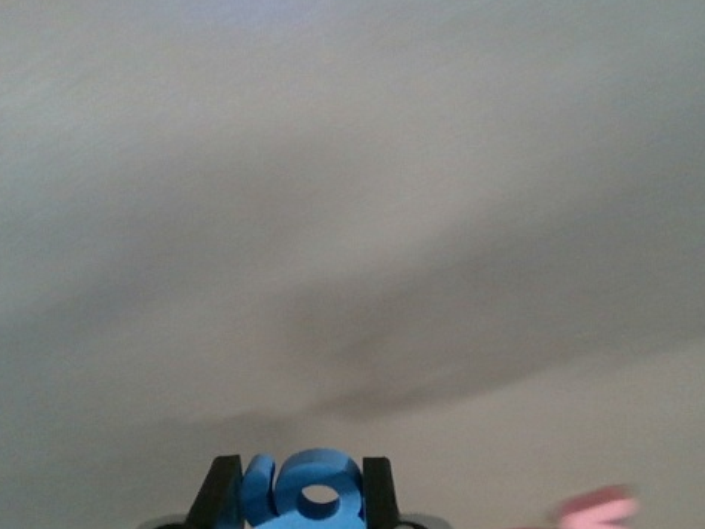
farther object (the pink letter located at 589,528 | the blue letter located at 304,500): the pink letter
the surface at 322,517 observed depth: 0.150 metres
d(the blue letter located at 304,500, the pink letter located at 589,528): 0.129 metres
